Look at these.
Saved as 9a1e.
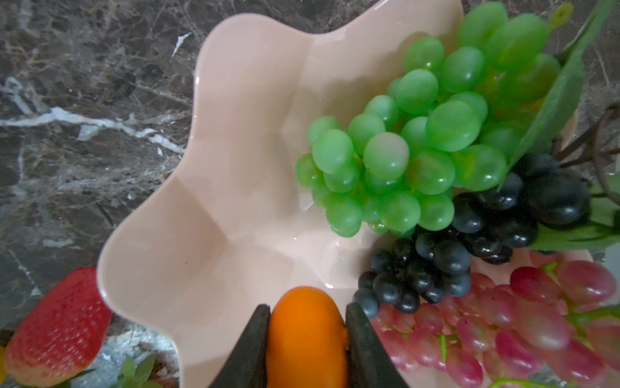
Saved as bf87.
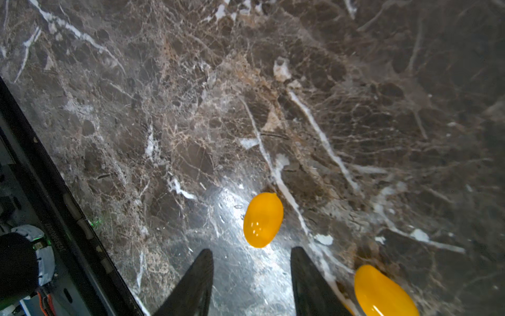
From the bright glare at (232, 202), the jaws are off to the right as seen in the photo.
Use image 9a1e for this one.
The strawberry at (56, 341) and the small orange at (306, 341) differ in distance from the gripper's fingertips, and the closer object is the small orange.
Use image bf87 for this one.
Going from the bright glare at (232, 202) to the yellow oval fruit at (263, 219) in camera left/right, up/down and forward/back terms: 0.9 in right, 0.1 in down and 1.1 in back.
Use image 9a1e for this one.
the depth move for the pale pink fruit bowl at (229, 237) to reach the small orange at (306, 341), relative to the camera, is closer
